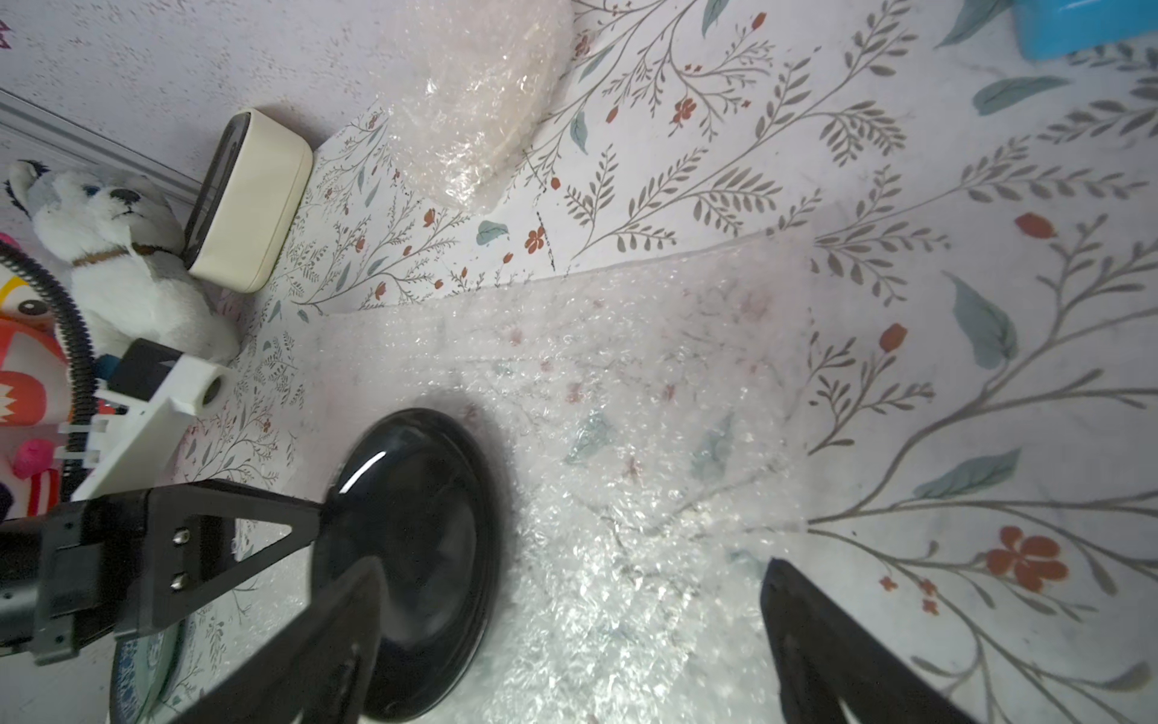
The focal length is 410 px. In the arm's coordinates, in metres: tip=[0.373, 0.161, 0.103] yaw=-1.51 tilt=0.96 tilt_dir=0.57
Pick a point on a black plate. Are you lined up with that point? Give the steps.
Black plate: at (412, 511)
Where the gripper would land, going straight down: (702, 553)
Gap right in the picture ≈ -0.178 m
Gap up in the picture ≈ 0.012 m
Picture right, in the arm's axes = (cos(yaw), sin(yaw)) = (cos(-1.51), sin(-1.51)) = (0.061, -0.998)
Picture up, in the arm's axes = (-sin(yaw), cos(yaw)) = (0.998, 0.061)
Move = gap right × picture right + gap up × picture up = -0.178 × (0.061, -0.998) + 0.012 × (0.998, 0.061) = (0.001, 0.178) m
New position = tip + move = (0.373, 0.161) + (0.001, 0.178) = (0.374, 0.339) m
Length of the move = √(0.001² + 0.178²) = 0.178 m
Lined up (within 0.02 m)? 0.178 ≥ 0.02, so no
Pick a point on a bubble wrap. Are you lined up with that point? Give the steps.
Bubble wrap: at (488, 51)
Where the gripper would land, going straight down: (702, 553)
Gap right in the picture ≈ -0.092 m
Gap up in the picture ≈ 0.268 m
Picture right, in the arm's axes = (cos(yaw), sin(yaw)) = (cos(-1.51), sin(-1.51)) = (0.061, -0.998)
Picture up, in the arm's axes = (-sin(yaw), cos(yaw)) = (0.998, 0.061)
Move = gap right × picture right + gap up × picture up = -0.092 × (0.061, -0.998) + 0.268 × (0.998, 0.061) = (0.262, 0.108) m
New position = tip + move = (0.373, 0.161) + (0.262, 0.108) = (0.635, 0.269) m
Length of the move = √(0.262² + 0.108²) = 0.283 m
Lined up (within 0.02 m)? 0.283 ≥ 0.02, so no
